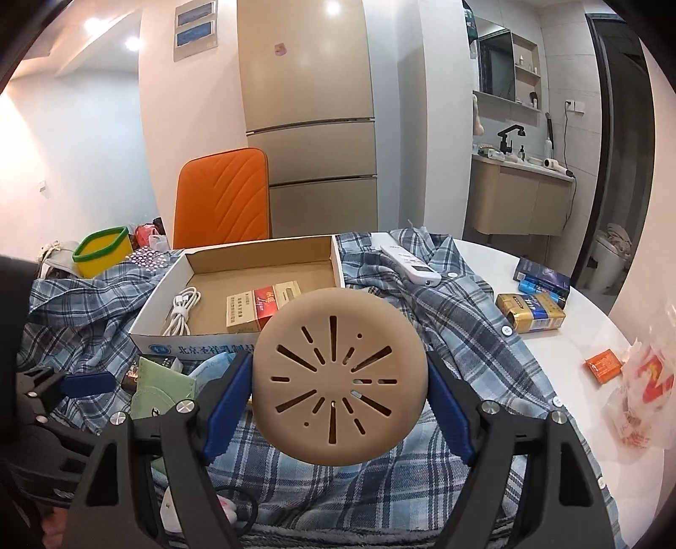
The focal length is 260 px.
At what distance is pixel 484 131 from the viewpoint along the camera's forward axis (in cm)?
126.6

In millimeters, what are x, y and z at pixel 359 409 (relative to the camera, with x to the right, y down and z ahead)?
(8, 47, 90)

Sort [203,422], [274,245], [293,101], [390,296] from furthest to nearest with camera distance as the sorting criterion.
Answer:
[293,101] > [274,245] > [390,296] > [203,422]

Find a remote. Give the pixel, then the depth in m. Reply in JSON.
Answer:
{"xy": [407, 262], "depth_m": 0.320}

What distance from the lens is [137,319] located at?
0.228 meters

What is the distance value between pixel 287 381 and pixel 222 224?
663 mm

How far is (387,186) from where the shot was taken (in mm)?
1539

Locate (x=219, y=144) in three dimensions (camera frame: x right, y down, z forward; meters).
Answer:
(-0.731, -0.864, 1.302)

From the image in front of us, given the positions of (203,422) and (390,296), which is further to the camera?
(390,296)

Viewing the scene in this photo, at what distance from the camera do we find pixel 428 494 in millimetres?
122

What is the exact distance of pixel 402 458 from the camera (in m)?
0.145

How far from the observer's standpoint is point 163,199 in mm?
1455

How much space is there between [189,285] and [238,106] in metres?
1.389

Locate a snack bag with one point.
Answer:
(642, 392)

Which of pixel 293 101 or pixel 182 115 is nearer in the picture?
pixel 293 101

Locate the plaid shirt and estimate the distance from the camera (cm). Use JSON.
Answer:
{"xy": [456, 325], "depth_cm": 22.8}

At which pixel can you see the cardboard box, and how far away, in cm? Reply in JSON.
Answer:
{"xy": [253, 270], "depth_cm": 37.3}

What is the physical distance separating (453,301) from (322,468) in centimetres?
19.0

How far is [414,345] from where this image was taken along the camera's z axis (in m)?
0.095

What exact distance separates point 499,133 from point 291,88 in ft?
4.289

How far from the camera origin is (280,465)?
0.150 m
